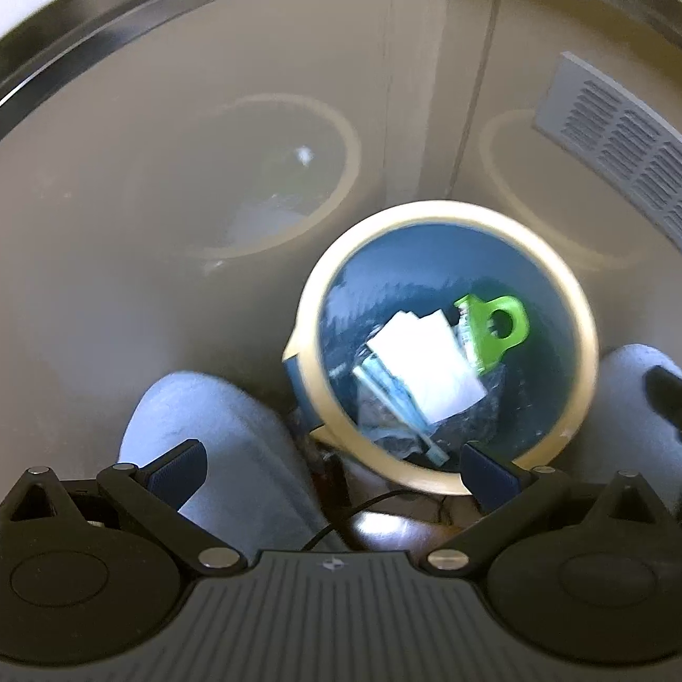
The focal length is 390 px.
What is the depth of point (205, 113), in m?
0.176
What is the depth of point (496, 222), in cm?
36.9
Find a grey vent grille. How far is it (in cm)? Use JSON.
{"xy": [587, 112], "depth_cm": 22.2}
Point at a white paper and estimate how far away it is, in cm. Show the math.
Position in the image: (418, 349)
Edges: (394, 315), (467, 408)
Apparent size = sqrt((467 - 394)^2 + (408 - 315)^2) = 118 px
True size: about 16.1 cm
Depth = focal length * true size / apparent size = 390 * 16.1 / 118 = 53.2 cm
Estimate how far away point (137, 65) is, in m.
0.123
